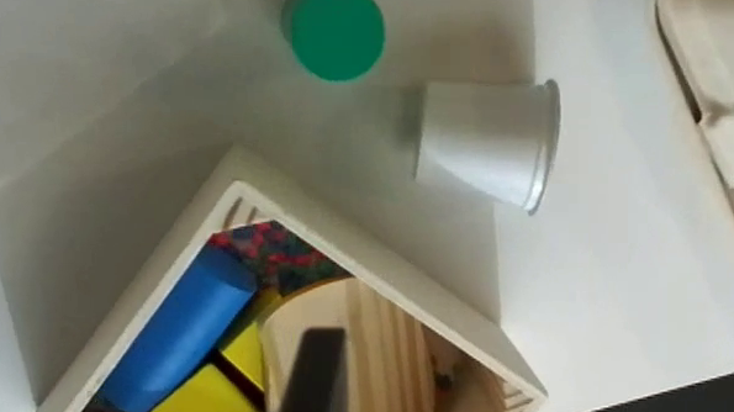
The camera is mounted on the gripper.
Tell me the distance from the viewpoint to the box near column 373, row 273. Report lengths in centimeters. Approx. 29.0 cm
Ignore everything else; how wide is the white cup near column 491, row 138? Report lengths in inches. Approx. 1.9 in
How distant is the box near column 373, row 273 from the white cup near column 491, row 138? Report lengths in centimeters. Approx. 6.2 cm
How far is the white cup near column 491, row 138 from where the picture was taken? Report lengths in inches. Approx. 12.0 in
